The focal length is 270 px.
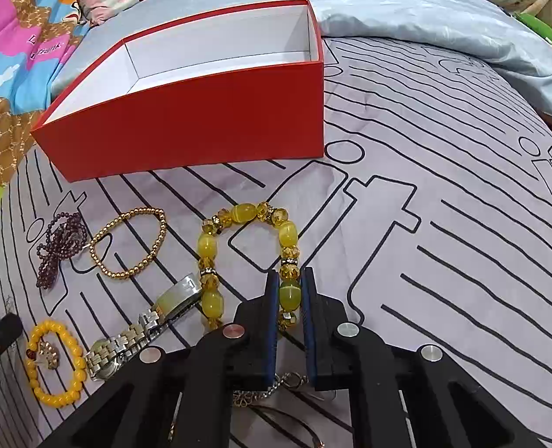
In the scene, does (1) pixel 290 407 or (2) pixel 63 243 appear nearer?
(1) pixel 290 407

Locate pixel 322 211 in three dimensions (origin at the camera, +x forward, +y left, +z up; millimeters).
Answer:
(148, -25, 7)

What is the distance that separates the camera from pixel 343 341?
0.070 meters

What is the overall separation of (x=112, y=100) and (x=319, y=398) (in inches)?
7.49

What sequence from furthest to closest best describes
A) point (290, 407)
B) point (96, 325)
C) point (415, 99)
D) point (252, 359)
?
point (415, 99), point (96, 325), point (290, 407), point (252, 359)

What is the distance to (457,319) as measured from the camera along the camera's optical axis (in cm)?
10.5

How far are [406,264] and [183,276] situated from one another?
11.6 cm

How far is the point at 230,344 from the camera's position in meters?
0.070

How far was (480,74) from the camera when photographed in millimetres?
221

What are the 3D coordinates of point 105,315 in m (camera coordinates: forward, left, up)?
(0.131, 0.101, -0.054)

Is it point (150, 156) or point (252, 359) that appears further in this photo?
point (150, 156)

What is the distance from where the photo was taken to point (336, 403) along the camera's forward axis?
98 millimetres

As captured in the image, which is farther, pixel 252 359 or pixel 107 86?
pixel 107 86

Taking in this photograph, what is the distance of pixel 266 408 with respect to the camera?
0.331 feet

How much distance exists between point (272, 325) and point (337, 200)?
8.9cm

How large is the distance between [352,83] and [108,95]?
26.1cm

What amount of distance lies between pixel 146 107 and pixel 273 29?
0.192 metres

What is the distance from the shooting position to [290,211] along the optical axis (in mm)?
150

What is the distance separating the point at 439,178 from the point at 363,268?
0.081m

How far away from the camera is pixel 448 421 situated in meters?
0.038

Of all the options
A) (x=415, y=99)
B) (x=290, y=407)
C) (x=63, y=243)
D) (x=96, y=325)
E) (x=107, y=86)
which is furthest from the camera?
(x=107, y=86)

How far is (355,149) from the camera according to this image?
0.550ft

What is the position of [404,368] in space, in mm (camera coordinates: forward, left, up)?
(60, -34, -40)
